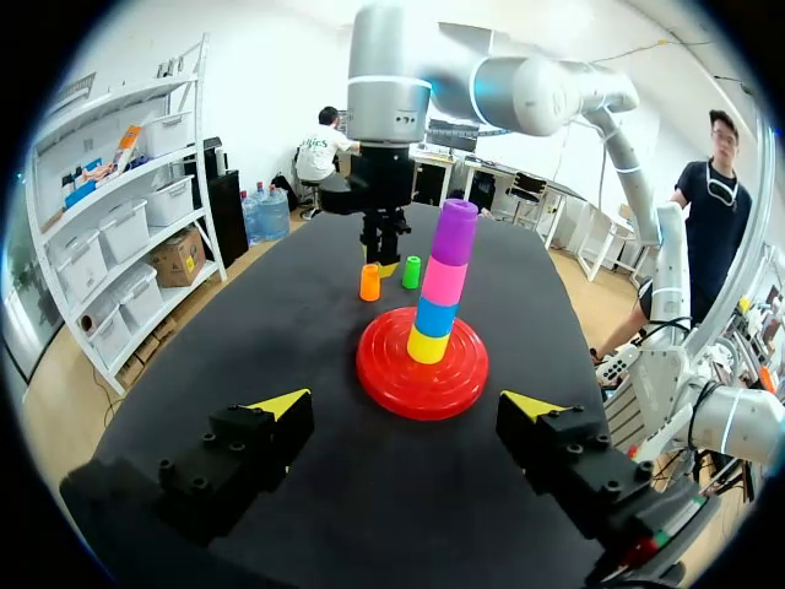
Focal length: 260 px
- Confirm or deny: the purple cylinder near [456, 226] is wider than 70 mm. Reply YES or NO.
- NO
- What is the distance between the camera and the purple cylinder near [456, 226]?
- Roughly 209 mm
- Please report the distance between the lens and the green cylinder near [412, 263].
- Roughly 440 mm
